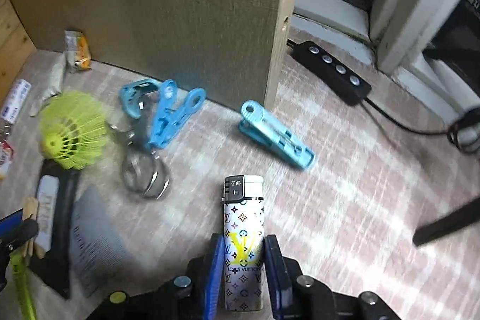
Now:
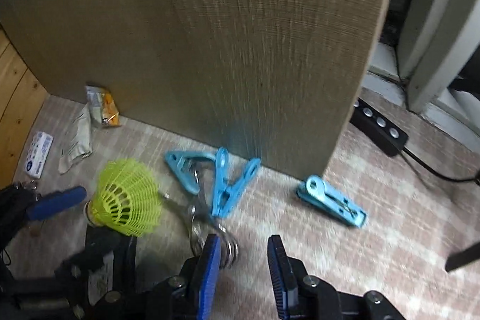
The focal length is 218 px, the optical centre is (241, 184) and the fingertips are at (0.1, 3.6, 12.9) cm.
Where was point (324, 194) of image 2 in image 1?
[262, 121]
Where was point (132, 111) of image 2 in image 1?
[102, 54]
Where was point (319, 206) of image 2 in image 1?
[260, 140]
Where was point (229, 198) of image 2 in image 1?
[166, 126]
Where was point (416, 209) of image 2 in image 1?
[378, 165]
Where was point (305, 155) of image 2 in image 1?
[243, 80]
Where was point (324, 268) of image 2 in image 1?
[262, 213]
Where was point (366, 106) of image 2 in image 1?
[326, 53]
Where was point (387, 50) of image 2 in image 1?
[360, 13]
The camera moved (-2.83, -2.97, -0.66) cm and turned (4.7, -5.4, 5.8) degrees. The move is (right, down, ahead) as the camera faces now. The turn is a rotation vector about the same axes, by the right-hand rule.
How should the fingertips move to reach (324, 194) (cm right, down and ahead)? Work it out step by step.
In image 1: (262, 121)
Lens distortion: small
With the camera's turn undone = (262, 121) rotated by (-4.7, 5.4, -5.8) degrees = (277, 137)
Parallax in y = 137 - 194 = -57 px
Pixels from centre = 137 - 184 = -47 px
Depth = (focal length · move down - pixels from centre · move ahead) / parallax = (218 · (-2.97) - (-47) · (-0.66)) / (-57) = (-647.46 - 31.02) / (-57) = -678.48 / (-57) = 11.9 cm
Right of the camera ≈ 4.8 cm
Down from the camera ≈ 0.6 cm
Offset = (right, down, depth) - fingertips = (4.8, 0.6, 11.9) - (0.1, 3.6, 12.9) = (4.7, -3.0, -1.0) cm
If I closed now, would that point be between the fingertips? no
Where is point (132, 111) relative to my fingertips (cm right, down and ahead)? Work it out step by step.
In image 1: (102, 54)
Lens distortion: too large to triangulate
Depth ≈ 17.0 cm
Right of the camera ≈ -9.8 cm
Down from the camera ≈ -6.6 cm
Offset = (right, down, depth) - fingertips = (-9.8, -6.6, 17.0) - (0.1, 3.6, 12.9) = (-9.9, -10.2, 4.1) cm
If I closed now, would that point be between the fingertips? no
